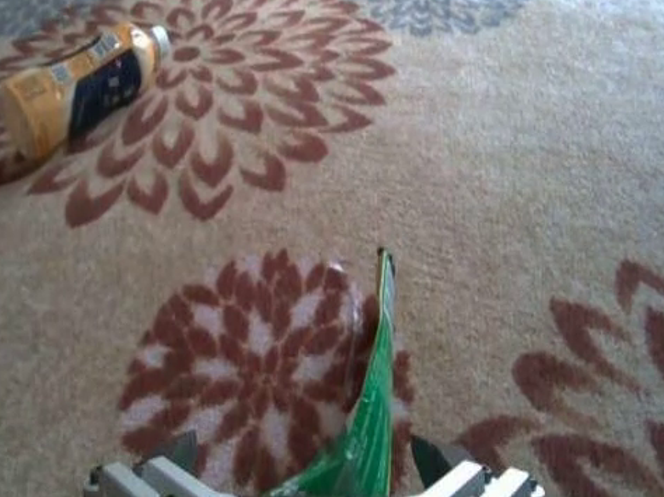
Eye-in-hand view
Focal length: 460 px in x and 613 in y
Taking its longest dimension, the orange bottle measures about 214 millimeters.
The orange bottle lies at roughly 484 millimeters from the camera.
